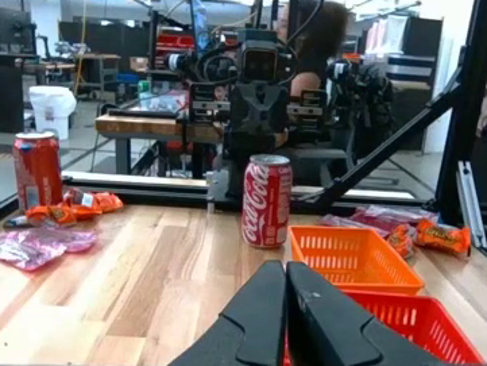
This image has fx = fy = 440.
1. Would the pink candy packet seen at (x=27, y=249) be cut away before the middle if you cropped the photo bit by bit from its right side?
No
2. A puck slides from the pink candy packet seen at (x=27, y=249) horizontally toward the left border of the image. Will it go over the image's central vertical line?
No
